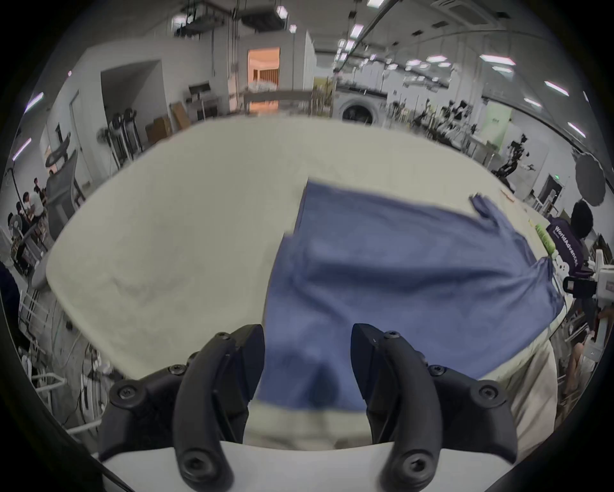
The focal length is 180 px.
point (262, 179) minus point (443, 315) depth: 6 in.
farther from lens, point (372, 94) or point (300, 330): Point (372, 94).
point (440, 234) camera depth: 10 in.
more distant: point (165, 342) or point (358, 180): Point (358, 180).
